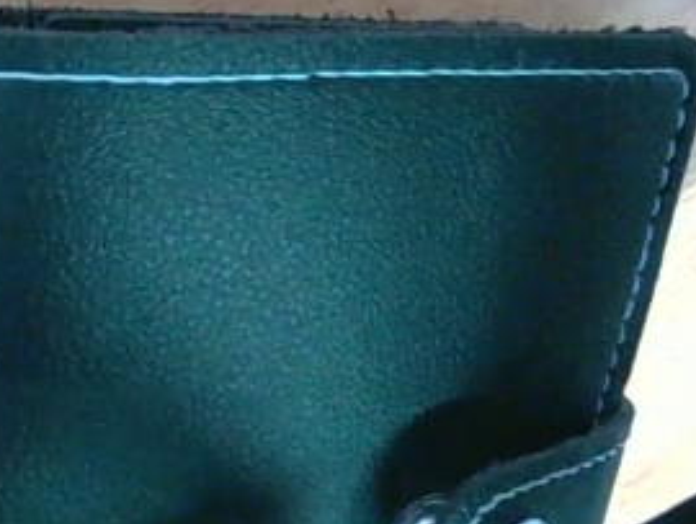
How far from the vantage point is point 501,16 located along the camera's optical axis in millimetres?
114

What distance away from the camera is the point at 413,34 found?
8.8 cm

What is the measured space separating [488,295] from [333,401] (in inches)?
0.74

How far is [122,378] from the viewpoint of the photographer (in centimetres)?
8.5

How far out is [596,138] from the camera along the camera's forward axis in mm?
102

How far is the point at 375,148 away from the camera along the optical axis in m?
0.09

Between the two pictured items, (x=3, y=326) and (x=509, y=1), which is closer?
(x=3, y=326)

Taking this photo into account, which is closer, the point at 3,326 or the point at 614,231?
the point at 3,326

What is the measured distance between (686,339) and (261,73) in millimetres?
97

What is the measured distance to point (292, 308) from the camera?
9.1cm

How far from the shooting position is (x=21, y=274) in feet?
0.25

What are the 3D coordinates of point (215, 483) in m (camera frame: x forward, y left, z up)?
(0.094, 0.013, -0.021)

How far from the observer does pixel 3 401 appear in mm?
80

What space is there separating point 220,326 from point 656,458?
0.10 m

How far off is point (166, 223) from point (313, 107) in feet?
0.05

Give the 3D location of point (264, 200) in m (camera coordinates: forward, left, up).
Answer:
(0.085, 0.007, 0.005)

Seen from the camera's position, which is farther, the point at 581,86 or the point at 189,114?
the point at 581,86

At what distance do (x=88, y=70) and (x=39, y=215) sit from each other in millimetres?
12

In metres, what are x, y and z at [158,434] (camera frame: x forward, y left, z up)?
(0.089, 0.017, -0.015)

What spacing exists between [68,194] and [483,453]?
2.23 inches

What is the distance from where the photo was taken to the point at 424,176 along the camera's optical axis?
3.67 inches
